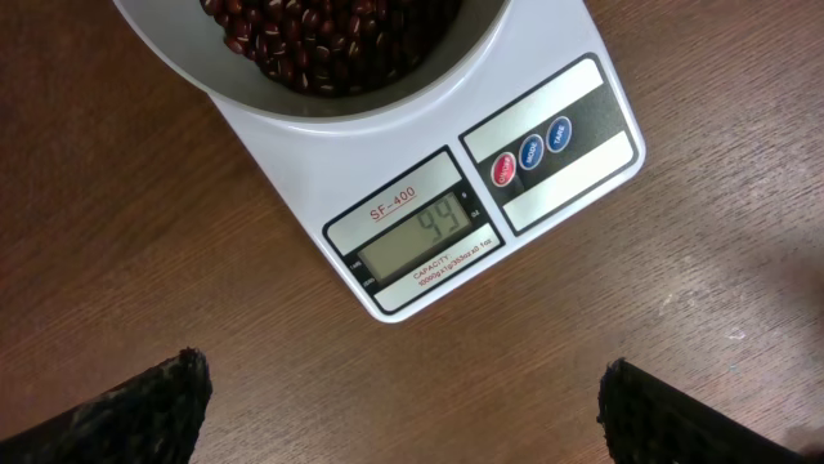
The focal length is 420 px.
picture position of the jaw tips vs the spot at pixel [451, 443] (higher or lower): higher
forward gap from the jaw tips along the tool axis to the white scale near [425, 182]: 10.8 cm
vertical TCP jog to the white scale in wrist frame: 1.0 cm up
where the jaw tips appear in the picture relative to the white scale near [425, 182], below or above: below
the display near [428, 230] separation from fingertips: 10.6 cm
